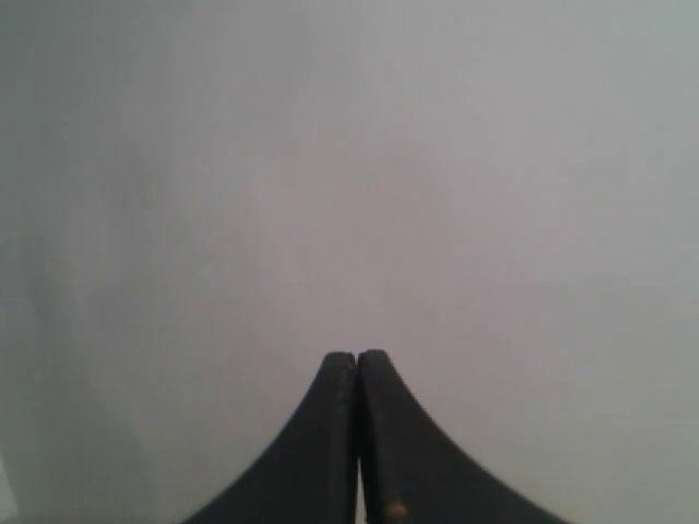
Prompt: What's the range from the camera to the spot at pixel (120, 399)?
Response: roughly 115.8cm

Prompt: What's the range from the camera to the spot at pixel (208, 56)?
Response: roughly 81.7cm

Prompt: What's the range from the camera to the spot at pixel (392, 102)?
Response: roughly 74.2cm

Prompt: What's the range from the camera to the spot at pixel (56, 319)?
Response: roughly 117.6cm

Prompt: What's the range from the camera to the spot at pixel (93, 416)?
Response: roughly 120.7cm

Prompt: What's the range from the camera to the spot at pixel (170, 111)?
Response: roughly 86.7cm

